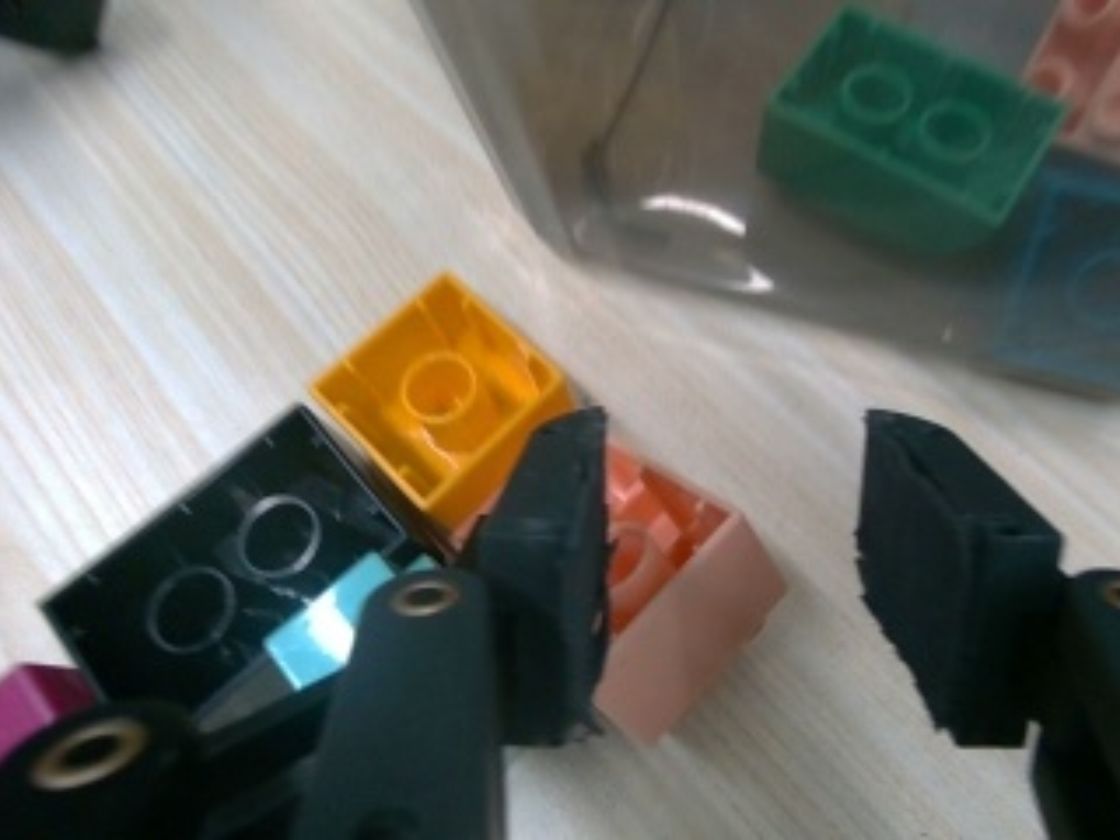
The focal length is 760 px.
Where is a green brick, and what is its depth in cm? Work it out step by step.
Position in the image: (911, 120)
Edges: (785, 80), (1020, 197)
Span in the image = √((1020 − 785)² + (197 − 80)²) = 263 px
Physical span ≈ 4.8 cm
Depth = focal length × physical span ÷ span in the image = 760 × 4.8 ÷ 263 = 13.9 cm
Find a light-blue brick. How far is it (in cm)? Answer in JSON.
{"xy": [323, 628], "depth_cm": 10.4}
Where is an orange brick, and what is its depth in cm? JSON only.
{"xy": [439, 397], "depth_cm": 13.2}
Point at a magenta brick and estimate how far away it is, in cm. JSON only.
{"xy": [1, 719], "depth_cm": 10.1}
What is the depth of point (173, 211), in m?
0.171
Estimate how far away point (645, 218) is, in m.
0.163
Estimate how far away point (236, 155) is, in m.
0.177
